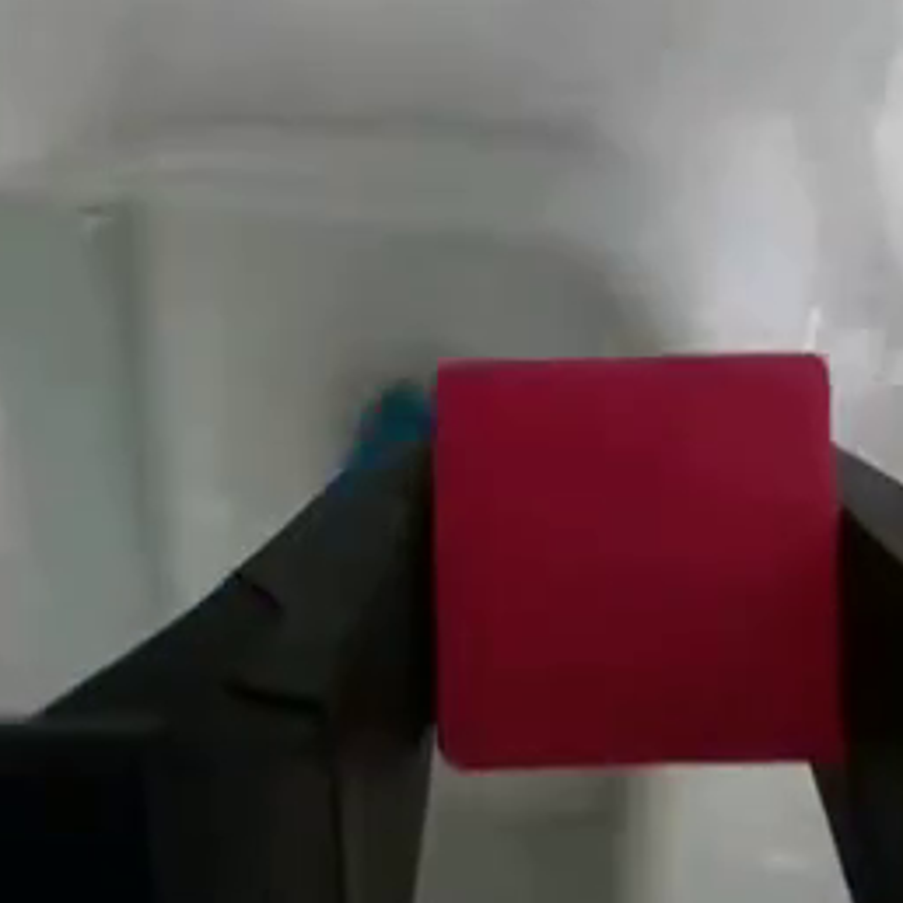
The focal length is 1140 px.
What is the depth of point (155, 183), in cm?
26.1
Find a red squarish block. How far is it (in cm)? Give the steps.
Position in the image: (638, 516)
Endpoints: (632, 362), (642, 761)
Size in pixels = √((642 − 632)² + (761 − 362)²) = 399 px
Real size ≈ 2.9 cm
Distance from the camera = focal length × real size ÷ size in pixels = 1140 × 2.9 ÷ 399 = 8.3 cm
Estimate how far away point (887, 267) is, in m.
0.24
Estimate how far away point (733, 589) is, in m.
0.08
